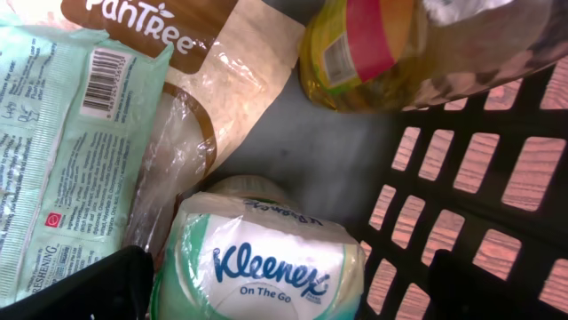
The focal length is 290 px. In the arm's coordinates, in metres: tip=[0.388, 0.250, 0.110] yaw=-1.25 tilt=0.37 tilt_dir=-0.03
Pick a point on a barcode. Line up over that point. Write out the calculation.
Barcode: pixel (340, 68)
Spot straight below the gripper: (281, 262)
Gap right in the image ~ 0.026 m
Gap up in the image ~ 0.068 m
Image right, in the arm's axes = (cos(yaw), sin(yaw)) = (cos(-1.25), sin(-1.25)) = (0.315, -0.949)
Image up, in the arm's axes = (-sin(yaw), cos(yaw)) = (0.949, 0.315)
Move = gap right * image right + gap up * image up = 0.026 * (0.315, -0.949) + 0.068 * (0.949, 0.315) = (0.073, -0.003) m
Goal = tip + move = (0.388, 0.250) + (0.073, -0.003) = (0.461, 0.247) m
Length of the move = sqrt(0.073**2 + (-0.003)**2) = 0.073 m
Lined up already (within 0.02 m)? 0.073 >= 0.02, so no
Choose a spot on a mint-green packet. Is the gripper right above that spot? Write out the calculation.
Mint-green packet: pixel (82, 84)
Spot straight below the gripper: (281, 262)
Gap right in the image ~ -0.079 m
Gap up in the image ~ 0.061 m
Image right, in the arm's axes = (cos(yaw), sin(yaw)) = (cos(-1.25), sin(-1.25)) = (0.315, -0.949)
Image up, in the arm's axes = (-sin(yaw), cos(yaw)) = (0.949, 0.315)
Move = gap right * image right + gap up * image up = -0.079 * (0.315, -0.949) + 0.061 * (0.949, 0.315) = (0.033, 0.094) m
Goal = tip + move = (0.388, 0.250) + (0.033, 0.094) = (0.421, 0.344) m
Length of the move = sqrt(0.033**2 + 0.094**2) = 0.100 m
Lined up (within 0.02 m)? 0.100 >= 0.02, so no
